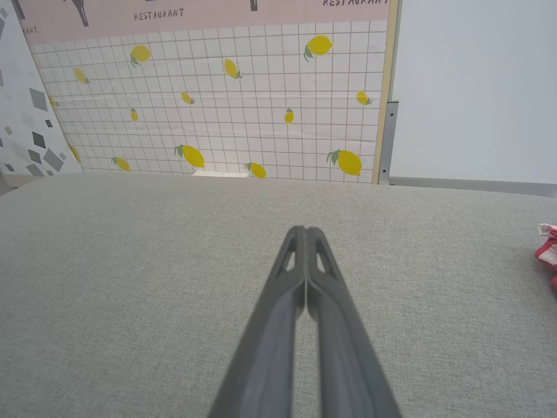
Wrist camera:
Prompt: Camera-to-point x=47, y=255 range in mm? No need to be exact. Write numbers in words.
Response: Three hundred sixty-three millimetres.

Prompt: From the viewpoint of this shot, is point x=321, y=101 under 2000 millimetres away? Reply YES or NO.
Response: YES.

Prompt: Need the closer of point x=121, y=158 and point x=309, y=157 to the camera.
Response: Point x=309, y=157.

Prompt: How far back from the lens is point x=228, y=184 in mm? No need to be exact. Write numbers in words.
Response: Five hundred three millimetres.

